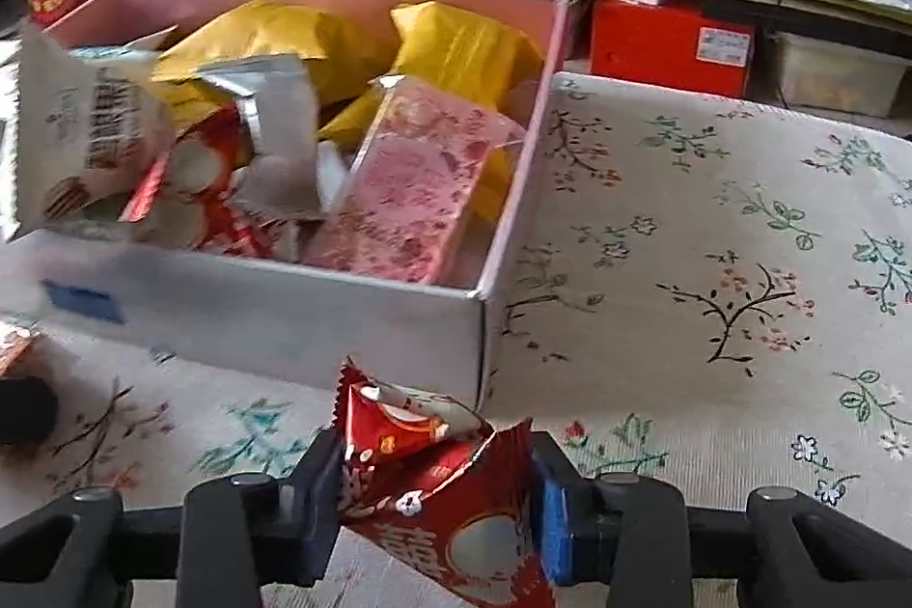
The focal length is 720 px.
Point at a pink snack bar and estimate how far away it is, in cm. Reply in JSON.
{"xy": [399, 220], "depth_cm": 20.0}
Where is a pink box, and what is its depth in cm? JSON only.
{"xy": [275, 319], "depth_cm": 18.6}
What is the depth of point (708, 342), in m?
0.213
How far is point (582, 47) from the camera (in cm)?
103.1
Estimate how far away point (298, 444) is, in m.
0.189
